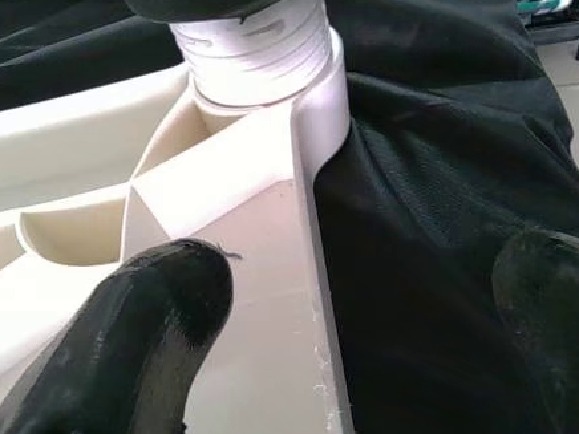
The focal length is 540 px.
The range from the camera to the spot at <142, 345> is 7 centimetres.
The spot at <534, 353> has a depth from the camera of 9 centimetres.
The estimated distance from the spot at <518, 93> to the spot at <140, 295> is 18 centimetres.
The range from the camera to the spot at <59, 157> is 22 centimetres.
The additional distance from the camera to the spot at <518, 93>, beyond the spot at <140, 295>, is 13 centimetres.
